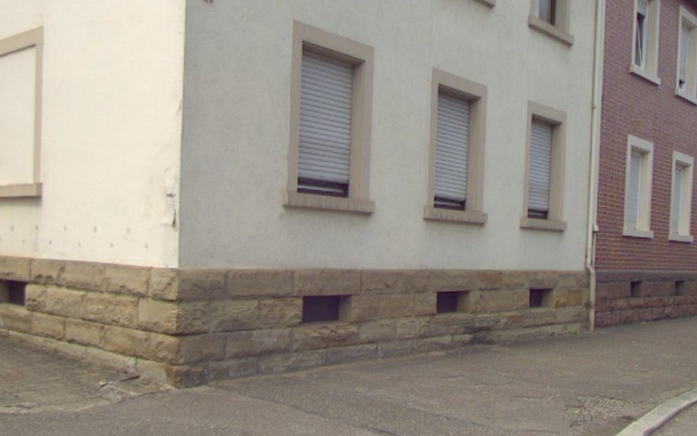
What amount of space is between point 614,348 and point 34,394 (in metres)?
7.92

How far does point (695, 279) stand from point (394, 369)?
465 inches

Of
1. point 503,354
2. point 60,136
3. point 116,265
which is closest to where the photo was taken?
point 116,265

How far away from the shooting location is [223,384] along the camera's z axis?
23.1 ft

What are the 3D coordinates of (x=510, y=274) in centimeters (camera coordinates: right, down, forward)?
(237, 81, 1145)

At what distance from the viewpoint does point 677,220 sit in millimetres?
17474

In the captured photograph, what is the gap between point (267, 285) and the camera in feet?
25.4

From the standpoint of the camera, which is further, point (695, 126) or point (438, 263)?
point (695, 126)

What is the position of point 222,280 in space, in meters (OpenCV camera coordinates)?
(-1.20, 0.58, 7.29)

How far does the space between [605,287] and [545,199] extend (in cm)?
237

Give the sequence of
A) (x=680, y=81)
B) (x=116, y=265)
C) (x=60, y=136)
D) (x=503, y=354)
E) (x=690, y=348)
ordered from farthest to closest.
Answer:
(x=680, y=81), (x=690, y=348), (x=503, y=354), (x=60, y=136), (x=116, y=265)

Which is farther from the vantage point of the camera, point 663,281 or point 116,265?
point 663,281

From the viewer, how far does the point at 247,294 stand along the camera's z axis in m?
7.55

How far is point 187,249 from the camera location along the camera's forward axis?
7101 mm

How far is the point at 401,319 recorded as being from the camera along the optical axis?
372 inches

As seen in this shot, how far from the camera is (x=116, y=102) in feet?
25.4

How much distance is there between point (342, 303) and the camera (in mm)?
8898

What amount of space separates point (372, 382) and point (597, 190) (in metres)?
7.67

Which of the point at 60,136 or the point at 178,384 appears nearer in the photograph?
the point at 178,384

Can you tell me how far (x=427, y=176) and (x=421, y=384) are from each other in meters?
3.17

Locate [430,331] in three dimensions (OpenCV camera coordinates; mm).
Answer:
(1042, 1404, 9922)

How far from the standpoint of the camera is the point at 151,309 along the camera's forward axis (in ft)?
23.5

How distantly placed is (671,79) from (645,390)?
1017 cm
